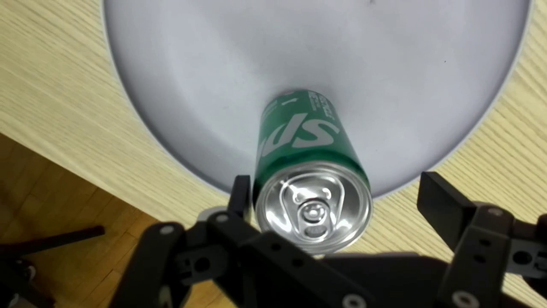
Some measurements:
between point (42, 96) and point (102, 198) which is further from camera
Point (102, 198) is farther.
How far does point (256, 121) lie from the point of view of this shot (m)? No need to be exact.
Looks like 0.23 m.
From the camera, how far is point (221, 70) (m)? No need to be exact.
Roughly 0.22 m from the viewpoint.
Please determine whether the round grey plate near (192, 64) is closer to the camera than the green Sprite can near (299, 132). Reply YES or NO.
NO
